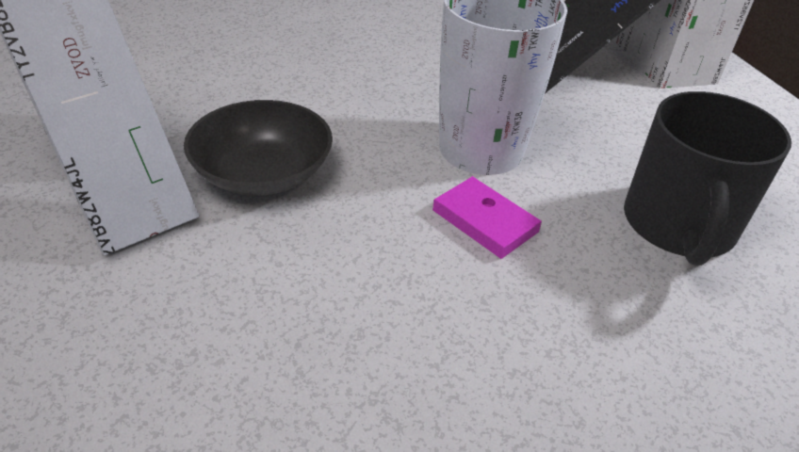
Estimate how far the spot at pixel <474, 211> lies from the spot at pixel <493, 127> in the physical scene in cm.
6 centimeters.
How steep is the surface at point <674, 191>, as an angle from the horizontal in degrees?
89°.
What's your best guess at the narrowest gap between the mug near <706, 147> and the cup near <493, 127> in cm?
8 centimeters.
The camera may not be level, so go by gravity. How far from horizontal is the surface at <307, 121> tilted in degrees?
63°.
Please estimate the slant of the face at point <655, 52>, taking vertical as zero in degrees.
0°.
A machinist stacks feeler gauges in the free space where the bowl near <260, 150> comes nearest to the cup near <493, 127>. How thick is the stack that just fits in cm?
8 centimeters.
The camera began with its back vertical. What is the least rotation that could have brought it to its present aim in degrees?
43°.
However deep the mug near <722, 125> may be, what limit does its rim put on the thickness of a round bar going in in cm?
8 centimeters.
